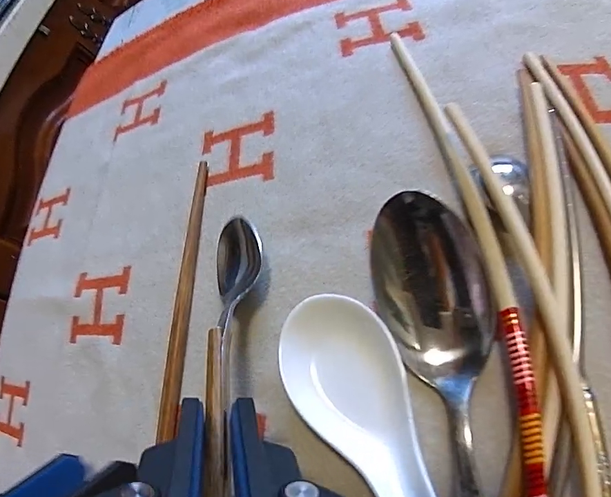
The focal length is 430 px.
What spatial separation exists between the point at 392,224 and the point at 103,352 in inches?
6.31

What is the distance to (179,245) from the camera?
8.07 inches

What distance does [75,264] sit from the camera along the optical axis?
0.240m

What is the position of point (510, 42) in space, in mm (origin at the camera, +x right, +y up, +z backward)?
(104, 100, -171)

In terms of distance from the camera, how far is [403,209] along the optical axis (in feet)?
0.444

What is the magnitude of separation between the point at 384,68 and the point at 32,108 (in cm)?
40.1

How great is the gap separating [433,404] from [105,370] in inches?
6.30

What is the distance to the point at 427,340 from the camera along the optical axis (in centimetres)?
12.7

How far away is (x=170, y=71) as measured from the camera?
28.2 cm

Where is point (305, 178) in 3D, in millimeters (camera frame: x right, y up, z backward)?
(1, 31, -188)

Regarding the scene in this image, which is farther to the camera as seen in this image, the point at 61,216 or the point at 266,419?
the point at 61,216

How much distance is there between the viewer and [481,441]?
117mm

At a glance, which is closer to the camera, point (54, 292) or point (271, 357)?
point (271, 357)

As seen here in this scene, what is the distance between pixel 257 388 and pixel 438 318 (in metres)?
0.075

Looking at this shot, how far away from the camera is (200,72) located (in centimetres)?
26.2

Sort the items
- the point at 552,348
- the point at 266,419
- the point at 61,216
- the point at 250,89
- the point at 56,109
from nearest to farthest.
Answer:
the point at 552,348, the point at 266,419, the point at 250,89, the point at 61,216, the point at 56,109

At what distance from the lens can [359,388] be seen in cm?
14.0

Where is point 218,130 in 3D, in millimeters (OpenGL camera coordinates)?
(-46, 67, -228)

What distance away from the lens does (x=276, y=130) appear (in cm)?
20.8

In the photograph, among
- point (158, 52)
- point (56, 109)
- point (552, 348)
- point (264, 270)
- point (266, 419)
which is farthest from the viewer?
point (56, 109)

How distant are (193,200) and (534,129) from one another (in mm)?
165

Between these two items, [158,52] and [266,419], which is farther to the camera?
[158,52]

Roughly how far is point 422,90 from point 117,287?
18.6 centimetres
